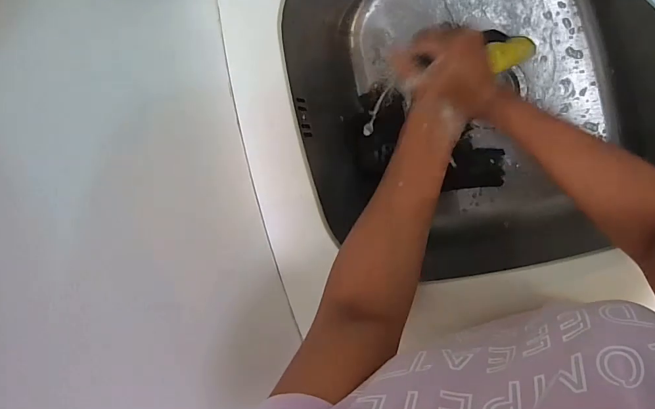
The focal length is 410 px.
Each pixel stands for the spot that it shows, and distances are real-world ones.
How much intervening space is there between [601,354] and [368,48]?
49.3 cm

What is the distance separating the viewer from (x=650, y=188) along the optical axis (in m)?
0.24

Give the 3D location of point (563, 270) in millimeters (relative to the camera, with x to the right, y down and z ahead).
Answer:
(235, 67, 353)

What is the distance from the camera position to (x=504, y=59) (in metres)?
0.41

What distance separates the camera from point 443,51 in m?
0.32

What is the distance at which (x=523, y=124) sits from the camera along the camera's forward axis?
32.1 centimetres

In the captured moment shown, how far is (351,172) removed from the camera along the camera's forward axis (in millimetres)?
518

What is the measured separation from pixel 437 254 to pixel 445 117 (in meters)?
0.26

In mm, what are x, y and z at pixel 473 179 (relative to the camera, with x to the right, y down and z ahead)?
(201, -35, 533)

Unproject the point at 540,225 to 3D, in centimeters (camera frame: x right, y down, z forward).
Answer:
(28.7, 2.8, 49.4)

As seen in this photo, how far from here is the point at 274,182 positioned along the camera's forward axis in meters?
0.43

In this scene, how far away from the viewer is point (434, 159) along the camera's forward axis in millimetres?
366

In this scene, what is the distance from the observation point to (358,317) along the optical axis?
0.32 meters

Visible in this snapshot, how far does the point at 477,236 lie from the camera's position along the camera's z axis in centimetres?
54.2
